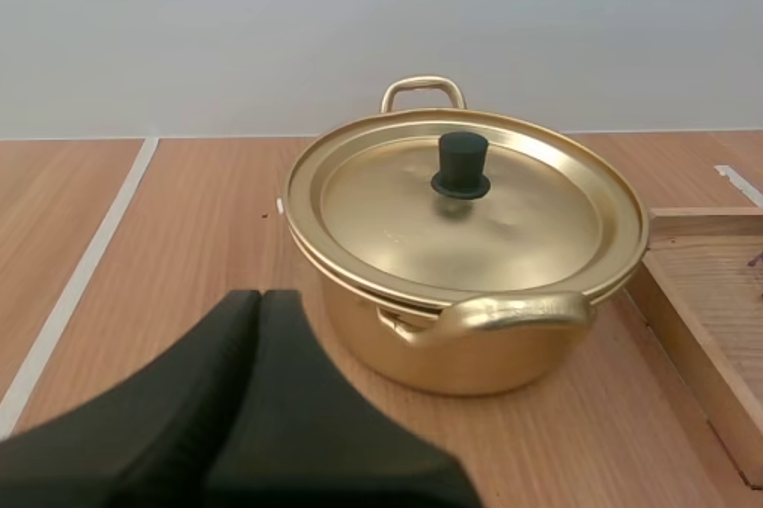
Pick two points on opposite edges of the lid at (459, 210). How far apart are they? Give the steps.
True span ≈ 16.4 cm
Opposite edges: (316, 140), (616, 288)
Span in pixels = √((616 − 316)² + (288 − 140)²) = 335 px
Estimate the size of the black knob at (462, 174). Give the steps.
True span ≈ 3.1 cm
Opposite edges: (459, 198), (468, 132)
Span in pixels = √((468 − 459)² + (198 − 132)²) = 67 px
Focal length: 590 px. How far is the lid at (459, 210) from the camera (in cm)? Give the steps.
Depth = focal length × true span / span in pixels = 590 × 16.4 / 335 = 28.9 cm
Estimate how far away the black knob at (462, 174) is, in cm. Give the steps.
Depth = focal length × true span / span in pixels = 590 × 3.1 / 67 = 27.3 cm
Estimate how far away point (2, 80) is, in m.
0.47
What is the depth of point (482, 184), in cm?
28.0
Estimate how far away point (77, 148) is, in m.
0.48
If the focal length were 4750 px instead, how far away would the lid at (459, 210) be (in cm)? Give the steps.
Depth = focal length × true span / span in pixels = 4750 × 16.4 / 335 = 232.5 cm
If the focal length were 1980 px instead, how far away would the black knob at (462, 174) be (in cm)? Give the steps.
Depth = focal length × true span / span in pixels = 1980 × 3.1 / 67 = 91.6 cm
